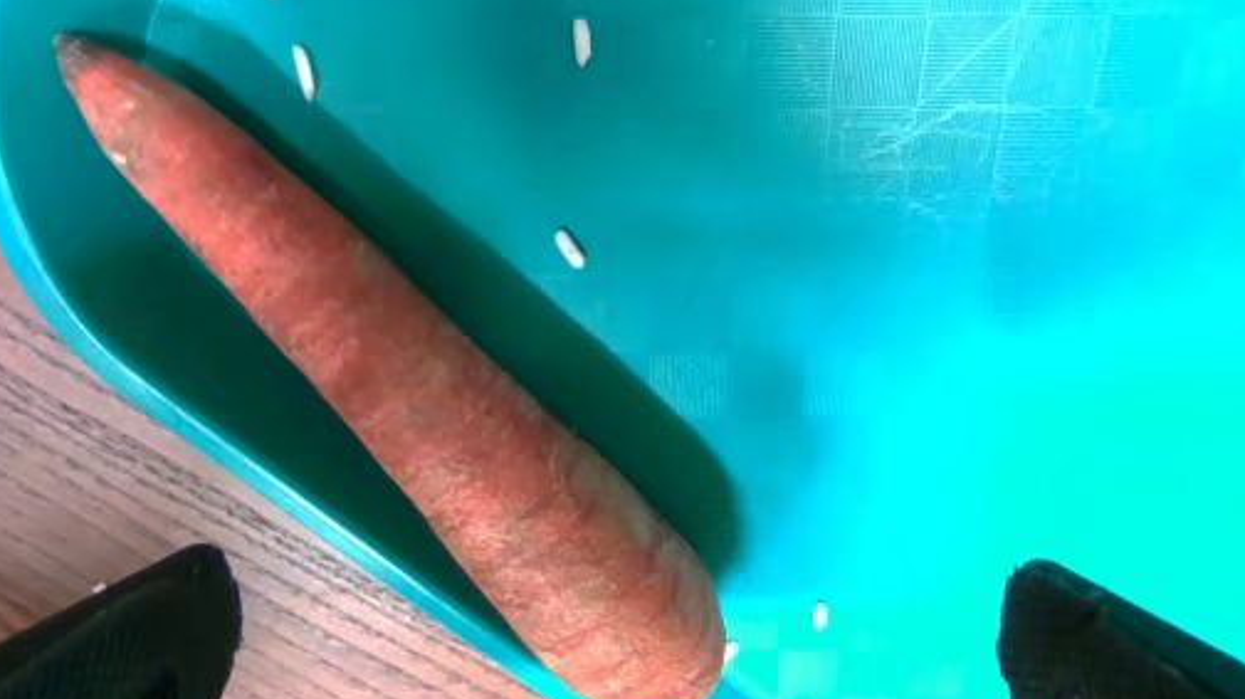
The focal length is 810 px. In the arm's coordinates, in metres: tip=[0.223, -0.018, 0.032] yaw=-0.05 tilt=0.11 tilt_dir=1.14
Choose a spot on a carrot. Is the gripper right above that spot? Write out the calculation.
Carrot: pixel (589, 574)
Where the gripper would land: (608, 466)
Gap right in the image ≈ -0.003 m
Gap up in the image ≈ -0.012 m
Image right, in the arm's axes = (cos(yaw), sin(yaw)) = (cos(-0.05), sin(-0.05)) = (0.999, -0.050)
Image up, in the arm's axes = (-sin(yaw), cos(yaw)) = (0.050, 0.999)
Move = gap right × image right + gap up × image up = -0.003 × (0.999, -0.050) + (-0.012) × (0.050, 0.999) = (-0.004, -0.012) m
Target = tip + move = (0.223, -0.018) + (-0.004, -0.012) = (0.219, -0.030) m
Distance to move = √((-0.004)² + (-0.012)²) = 0.013 m
Lined up (within 0.02 m)? 0.013 < 0.02, so yes
